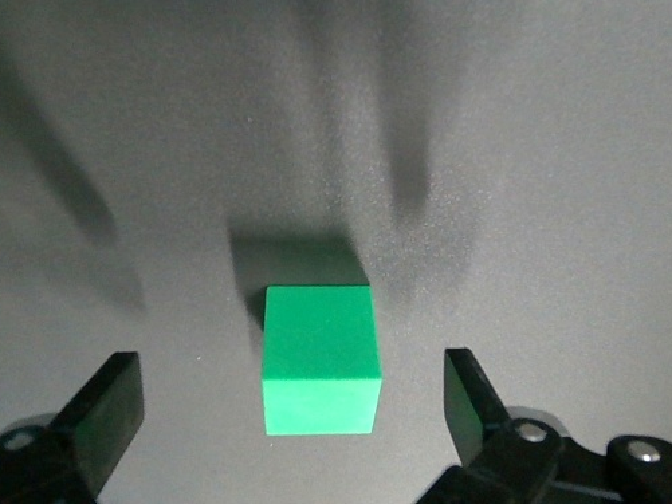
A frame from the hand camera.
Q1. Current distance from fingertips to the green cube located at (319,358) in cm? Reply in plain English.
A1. The Euclidean distance from the gripper fingertips to the green cube located at (319,358) is 1.9 cm.

